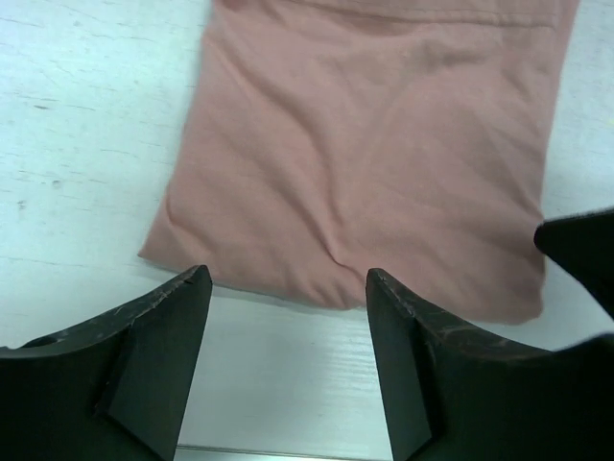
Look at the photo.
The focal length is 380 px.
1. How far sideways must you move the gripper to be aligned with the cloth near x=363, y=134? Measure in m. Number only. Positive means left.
-0.040
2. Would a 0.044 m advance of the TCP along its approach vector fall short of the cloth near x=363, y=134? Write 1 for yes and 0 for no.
1
